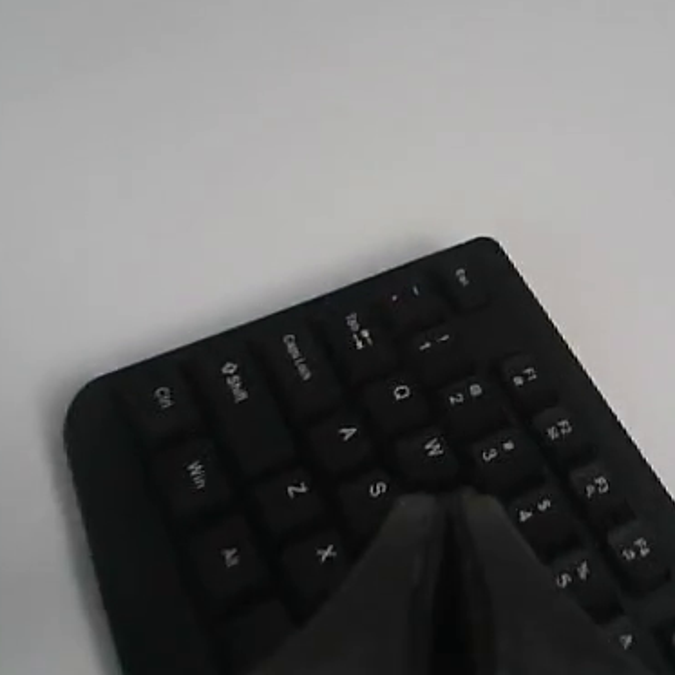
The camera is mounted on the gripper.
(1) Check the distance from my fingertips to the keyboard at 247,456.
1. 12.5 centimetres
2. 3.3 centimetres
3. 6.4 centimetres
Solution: 1.
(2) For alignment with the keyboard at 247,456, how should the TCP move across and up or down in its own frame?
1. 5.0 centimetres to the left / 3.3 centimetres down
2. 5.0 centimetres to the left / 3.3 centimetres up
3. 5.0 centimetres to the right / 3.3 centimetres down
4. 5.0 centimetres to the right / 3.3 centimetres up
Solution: 1.
